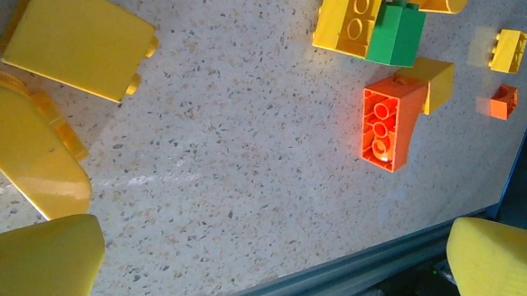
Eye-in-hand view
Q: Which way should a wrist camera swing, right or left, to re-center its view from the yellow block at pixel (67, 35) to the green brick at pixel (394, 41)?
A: right
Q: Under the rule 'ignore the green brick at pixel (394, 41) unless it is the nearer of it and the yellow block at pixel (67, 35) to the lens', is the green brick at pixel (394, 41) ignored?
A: yes
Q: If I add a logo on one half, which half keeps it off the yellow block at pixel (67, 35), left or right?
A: right
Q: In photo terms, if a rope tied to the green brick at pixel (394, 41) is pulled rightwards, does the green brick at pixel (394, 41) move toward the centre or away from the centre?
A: away from the centre
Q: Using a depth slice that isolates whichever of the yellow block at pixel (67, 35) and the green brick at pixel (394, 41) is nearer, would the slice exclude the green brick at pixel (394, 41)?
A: yes
